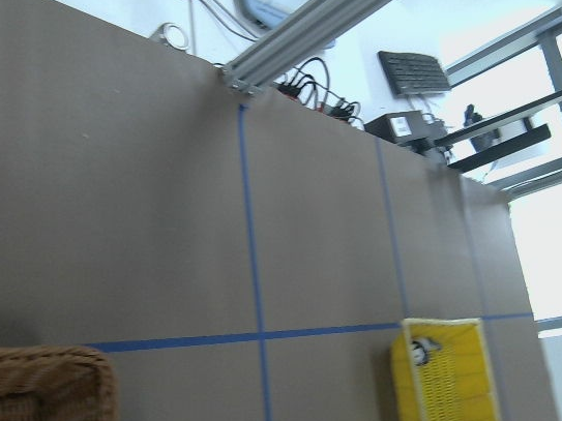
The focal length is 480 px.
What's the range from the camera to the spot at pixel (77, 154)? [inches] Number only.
20.5
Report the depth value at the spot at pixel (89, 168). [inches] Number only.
20.7
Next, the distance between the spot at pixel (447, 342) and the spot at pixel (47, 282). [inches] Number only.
29.4
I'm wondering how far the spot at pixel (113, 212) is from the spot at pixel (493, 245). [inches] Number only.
39.6
